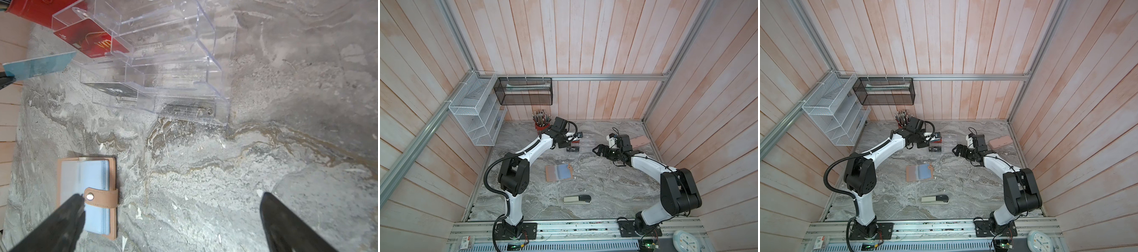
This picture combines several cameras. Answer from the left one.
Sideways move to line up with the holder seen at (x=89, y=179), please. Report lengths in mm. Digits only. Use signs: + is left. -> 136
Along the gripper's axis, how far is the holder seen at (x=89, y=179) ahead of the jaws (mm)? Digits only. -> 146
